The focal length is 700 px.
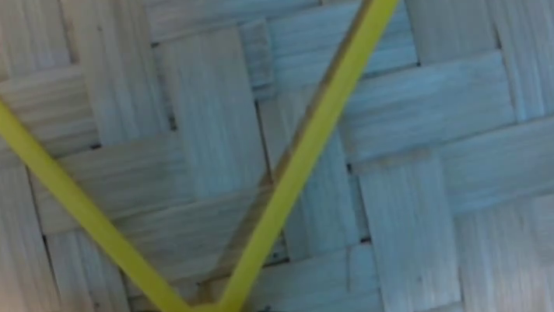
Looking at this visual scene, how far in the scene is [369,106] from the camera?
133 millimetres

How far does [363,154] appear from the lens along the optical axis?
5.25 inches

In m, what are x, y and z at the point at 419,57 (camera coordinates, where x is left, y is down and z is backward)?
(-0.026, -0.018, -0.134)

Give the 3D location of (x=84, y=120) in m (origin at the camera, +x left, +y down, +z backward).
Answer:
(0.035, -0.007, -0.126)

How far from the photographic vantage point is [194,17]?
0.418 ft

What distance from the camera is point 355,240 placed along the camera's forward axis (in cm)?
13.2

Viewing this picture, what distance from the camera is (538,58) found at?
0.445 ft

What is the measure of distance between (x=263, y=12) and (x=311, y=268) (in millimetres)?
47

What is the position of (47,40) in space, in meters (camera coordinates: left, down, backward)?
(0.042, -0.021, -0.125)

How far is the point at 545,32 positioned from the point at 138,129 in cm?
7.6

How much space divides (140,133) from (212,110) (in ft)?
0.045

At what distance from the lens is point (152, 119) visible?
4.99 inches

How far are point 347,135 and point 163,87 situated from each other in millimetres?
35

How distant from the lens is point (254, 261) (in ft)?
0.419

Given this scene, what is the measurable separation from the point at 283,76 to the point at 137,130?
2.8 centimetres

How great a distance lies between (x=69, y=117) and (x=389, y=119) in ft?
0.193

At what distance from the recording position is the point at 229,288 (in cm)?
12.6

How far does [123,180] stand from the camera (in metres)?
0.126
